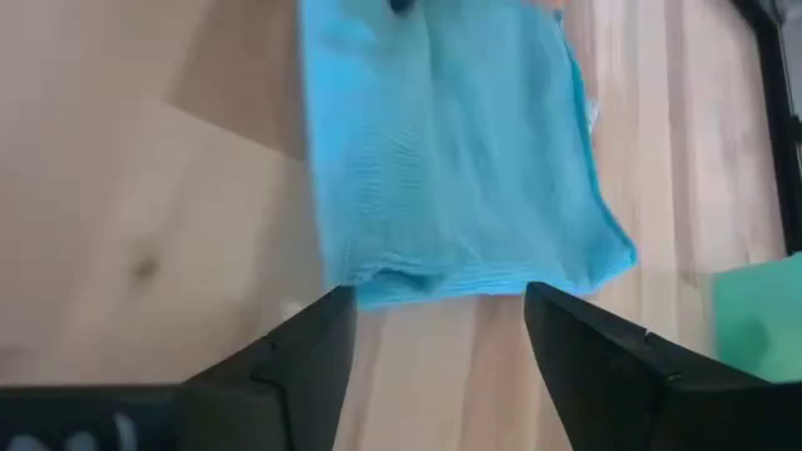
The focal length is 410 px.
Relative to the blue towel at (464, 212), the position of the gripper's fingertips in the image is lower.
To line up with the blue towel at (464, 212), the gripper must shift right.
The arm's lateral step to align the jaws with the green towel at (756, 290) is 23.8 cm right.
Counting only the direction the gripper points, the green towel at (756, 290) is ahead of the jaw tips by 15.4 cm.
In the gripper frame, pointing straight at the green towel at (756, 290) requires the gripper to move down.
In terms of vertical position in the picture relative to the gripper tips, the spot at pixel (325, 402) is further down.
